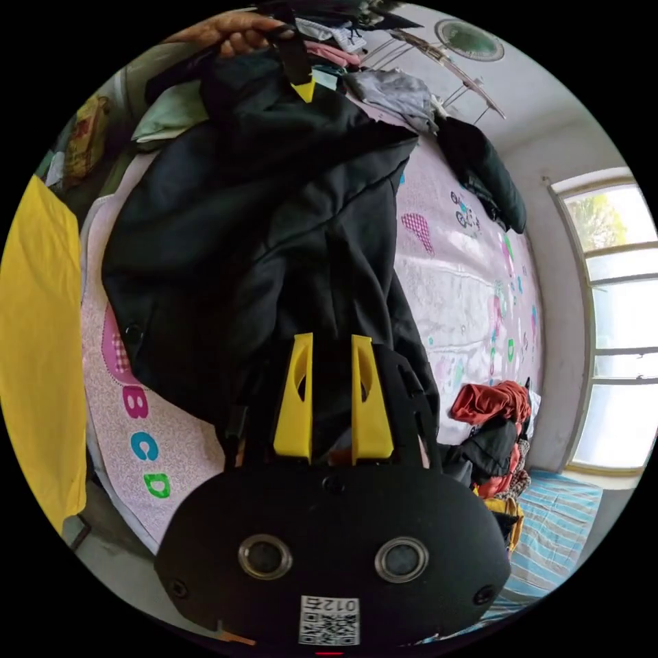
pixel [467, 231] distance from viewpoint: 44 centimetres
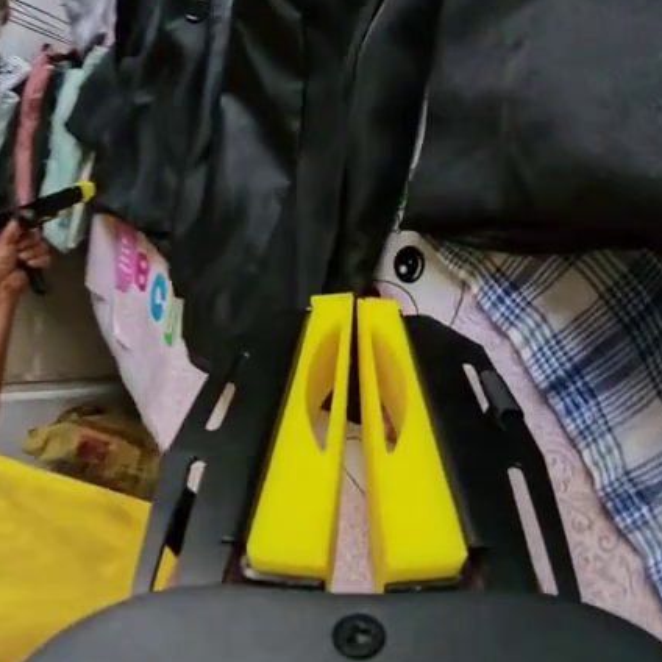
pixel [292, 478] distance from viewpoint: 7 centimetres
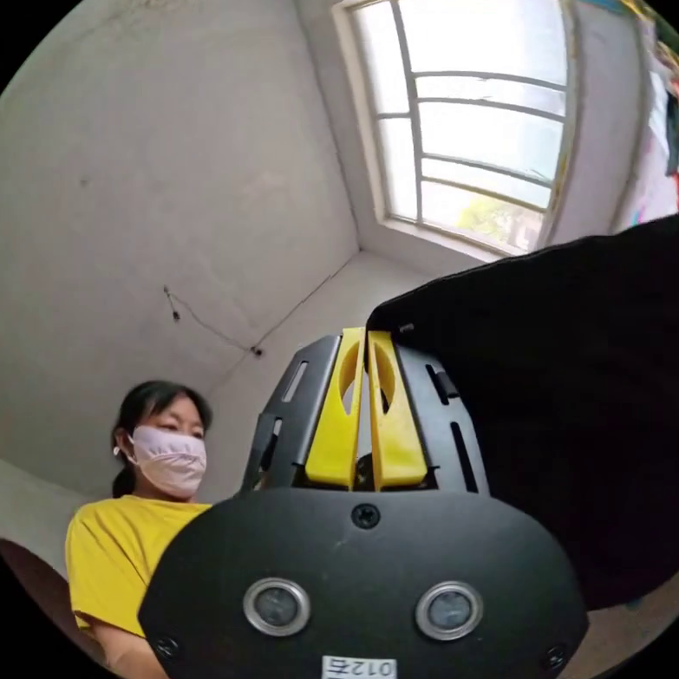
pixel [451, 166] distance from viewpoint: 205 centimetres
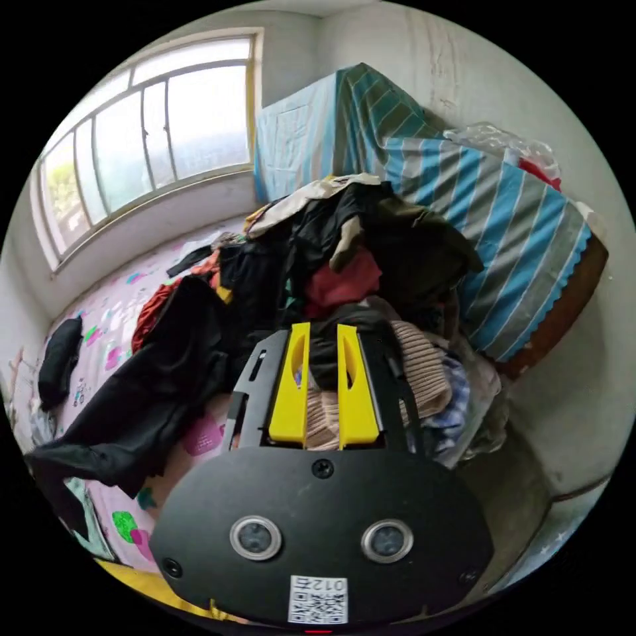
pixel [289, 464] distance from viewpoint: 4 centimetres
